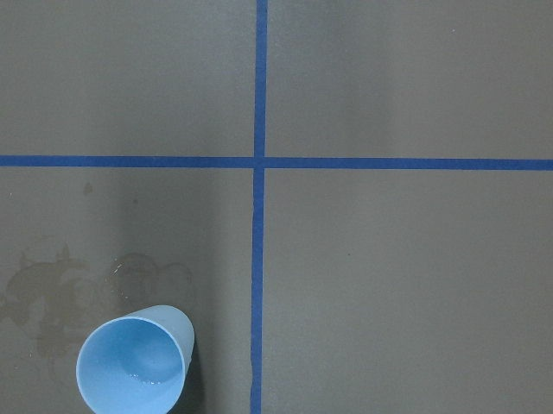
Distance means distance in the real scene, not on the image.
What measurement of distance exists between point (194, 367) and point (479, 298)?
27.0 centimetres

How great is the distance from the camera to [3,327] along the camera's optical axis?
0.36 m

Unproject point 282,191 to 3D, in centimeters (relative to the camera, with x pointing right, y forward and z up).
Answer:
(0.5, 36.7, 1.3)

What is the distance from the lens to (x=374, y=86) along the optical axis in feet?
1.21

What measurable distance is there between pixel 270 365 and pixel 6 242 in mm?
266

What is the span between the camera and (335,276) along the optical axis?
366 mm

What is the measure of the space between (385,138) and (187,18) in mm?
214

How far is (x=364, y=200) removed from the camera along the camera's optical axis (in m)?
0.37

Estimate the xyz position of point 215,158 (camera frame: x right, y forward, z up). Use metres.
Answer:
(-0.056, 0.367, 0.044)

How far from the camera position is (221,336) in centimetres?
36.6

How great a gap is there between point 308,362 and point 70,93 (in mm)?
330

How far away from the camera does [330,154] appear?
0.37m

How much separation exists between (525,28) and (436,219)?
19.8 centimetres

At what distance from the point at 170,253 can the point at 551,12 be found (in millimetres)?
420

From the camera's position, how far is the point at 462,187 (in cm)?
36.8

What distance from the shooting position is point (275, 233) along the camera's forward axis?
0.37 metres

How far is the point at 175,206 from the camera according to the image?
1.200 ft

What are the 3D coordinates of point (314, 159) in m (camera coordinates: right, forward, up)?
(0.034, 0.367, 0.042)
